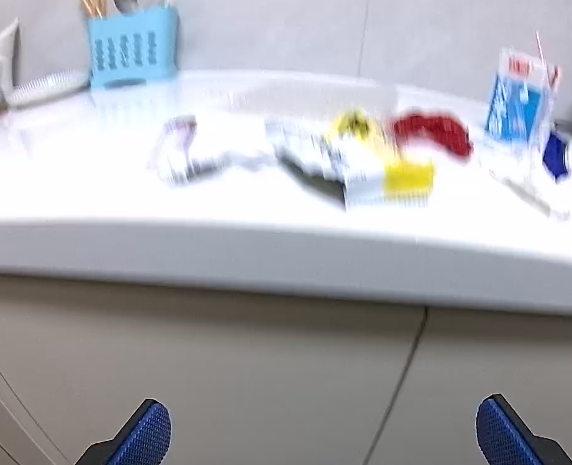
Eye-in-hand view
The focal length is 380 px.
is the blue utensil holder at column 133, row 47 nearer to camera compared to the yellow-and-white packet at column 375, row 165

no

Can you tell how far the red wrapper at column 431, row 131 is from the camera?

about 30.9 cm

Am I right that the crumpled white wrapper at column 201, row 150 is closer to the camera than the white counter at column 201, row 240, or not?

no

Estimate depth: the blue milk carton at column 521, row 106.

about 34.8 cm

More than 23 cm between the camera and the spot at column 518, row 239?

no

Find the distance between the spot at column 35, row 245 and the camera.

about 19.0 cm

